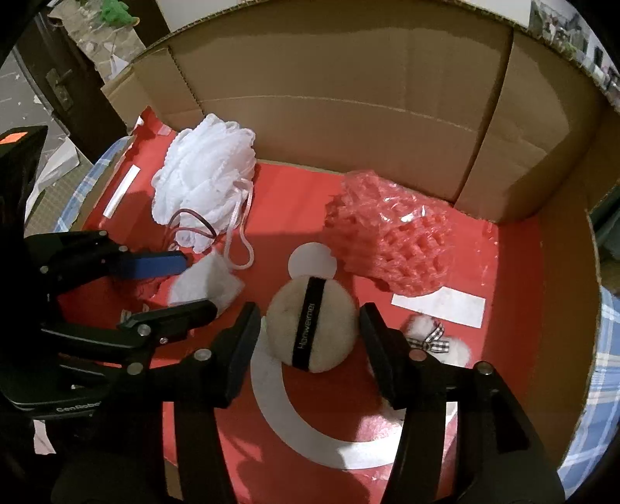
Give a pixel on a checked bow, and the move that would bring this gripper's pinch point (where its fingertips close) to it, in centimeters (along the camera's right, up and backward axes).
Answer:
(432,337), offset (6.8, -1.4, 1.6)

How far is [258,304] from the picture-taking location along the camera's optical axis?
0.149 m

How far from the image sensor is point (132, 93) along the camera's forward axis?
0.484ft

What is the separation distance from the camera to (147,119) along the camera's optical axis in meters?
0.174

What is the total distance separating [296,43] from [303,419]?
212 millimetres

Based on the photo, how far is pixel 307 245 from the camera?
0.161 metres

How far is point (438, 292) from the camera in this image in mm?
134

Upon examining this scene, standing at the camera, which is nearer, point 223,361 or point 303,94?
point 223,361

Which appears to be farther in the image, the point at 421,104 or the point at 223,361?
the point at 421,104

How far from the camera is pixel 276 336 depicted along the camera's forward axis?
12.8 centimetres

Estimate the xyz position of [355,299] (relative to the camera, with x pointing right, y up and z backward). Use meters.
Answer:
(0.029, -0.032, -0.142)

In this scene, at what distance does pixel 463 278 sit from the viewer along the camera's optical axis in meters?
0.134

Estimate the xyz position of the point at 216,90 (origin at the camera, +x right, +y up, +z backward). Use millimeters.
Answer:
(-69, 118, -142)

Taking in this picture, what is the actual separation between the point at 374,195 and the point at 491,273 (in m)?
0.107

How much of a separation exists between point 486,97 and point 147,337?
19.9 centimetres

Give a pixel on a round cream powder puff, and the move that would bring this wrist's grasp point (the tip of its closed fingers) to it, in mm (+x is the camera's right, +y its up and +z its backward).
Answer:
(312, 326), offset (1, -7, 3)

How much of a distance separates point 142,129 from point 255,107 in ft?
0.425

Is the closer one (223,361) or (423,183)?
(223,361)

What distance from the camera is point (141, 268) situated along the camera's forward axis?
130 mm

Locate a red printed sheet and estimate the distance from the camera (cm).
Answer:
(310,202), 17.6 cm
